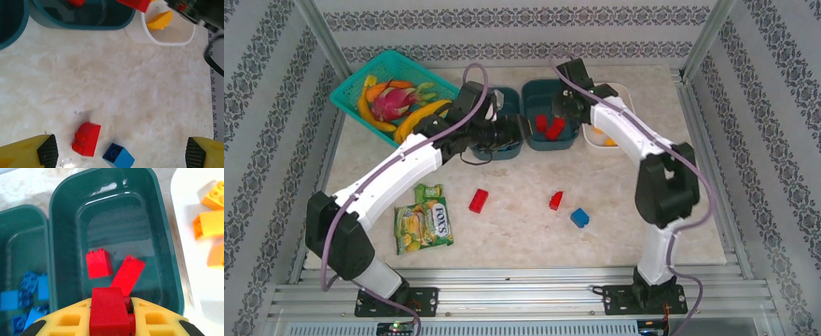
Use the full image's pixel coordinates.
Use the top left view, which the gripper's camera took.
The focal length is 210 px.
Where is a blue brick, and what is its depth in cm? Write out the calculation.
Position in the image: (118, 159)
Edges: (107, 150), (130, 166)
Apparent size = √((130 − 107)² + (166 − 150)²) = 28 px
True size ≈ 4.8 cm
Distance from the camera = focal length × true size ÷ apparent size = 210 × 4.8 ÷ 28 = 36.0 cm
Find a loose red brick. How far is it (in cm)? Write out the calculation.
Position in the image: (86, 139)
Edges: (81, 154), (90, 122)
Apparent size = √((90 − 81)² + (154 − 122)²) = 33 px
True size ≈ 4.7 cm
Distance from the camera = focal length × true size ÷ apparent size = 210 × 4.7 ÷ 33 = 29.9 cm
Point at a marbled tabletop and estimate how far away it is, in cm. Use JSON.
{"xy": [139, 89], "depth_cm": 42.0}
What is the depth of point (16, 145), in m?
0.078
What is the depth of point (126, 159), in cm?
35.1
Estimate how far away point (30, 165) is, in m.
0.068
